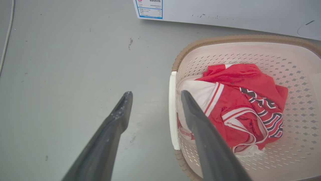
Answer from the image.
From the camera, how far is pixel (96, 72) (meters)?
~0.391 m.
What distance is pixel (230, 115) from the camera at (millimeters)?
~268 mm.
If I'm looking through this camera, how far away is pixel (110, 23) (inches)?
~16.9 in.
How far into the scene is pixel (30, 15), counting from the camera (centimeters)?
~46.9 cm.
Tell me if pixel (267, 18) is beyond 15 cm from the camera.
Yes.
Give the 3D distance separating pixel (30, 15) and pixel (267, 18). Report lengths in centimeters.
~83.2 cm.
